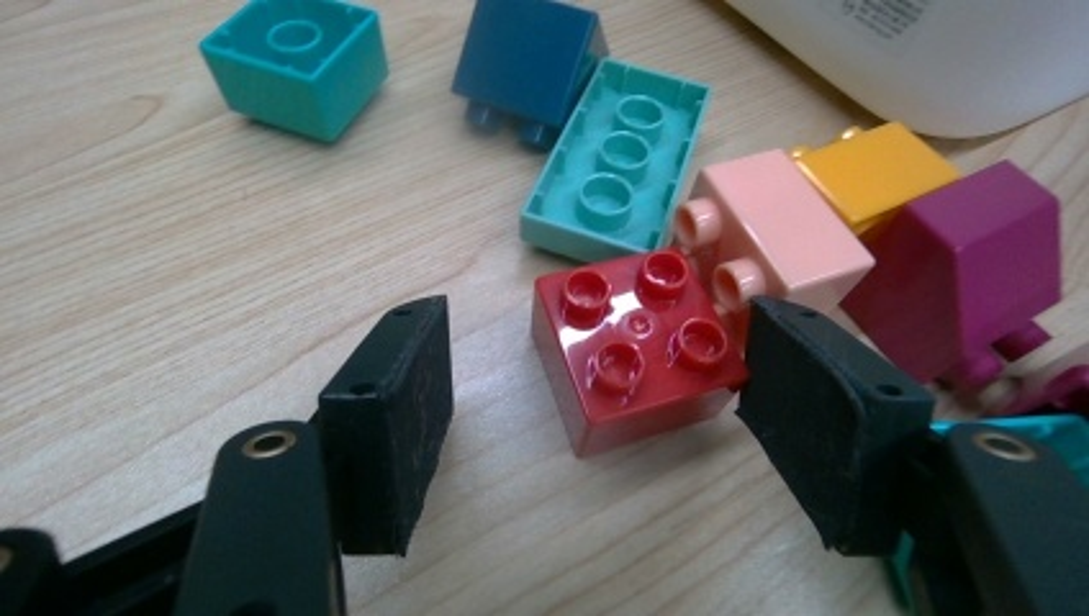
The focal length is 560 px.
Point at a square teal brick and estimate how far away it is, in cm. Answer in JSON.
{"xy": [296, 52], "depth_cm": 13.6}
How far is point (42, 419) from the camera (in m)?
0.106
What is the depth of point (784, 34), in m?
0.172
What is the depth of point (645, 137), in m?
0.145
